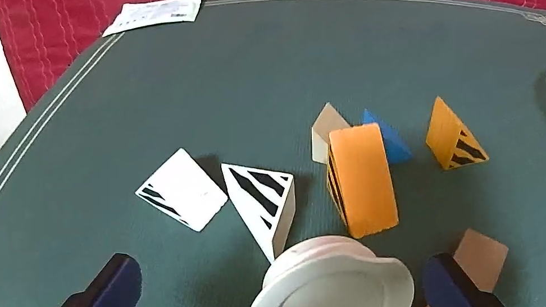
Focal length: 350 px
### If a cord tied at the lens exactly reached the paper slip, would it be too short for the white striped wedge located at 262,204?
no

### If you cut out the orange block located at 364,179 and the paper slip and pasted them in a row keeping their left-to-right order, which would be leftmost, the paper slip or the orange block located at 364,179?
the paper slip

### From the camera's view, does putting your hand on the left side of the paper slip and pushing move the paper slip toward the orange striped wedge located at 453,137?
yes

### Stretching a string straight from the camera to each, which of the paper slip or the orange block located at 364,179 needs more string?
the paper slip

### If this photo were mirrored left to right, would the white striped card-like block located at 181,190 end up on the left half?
no

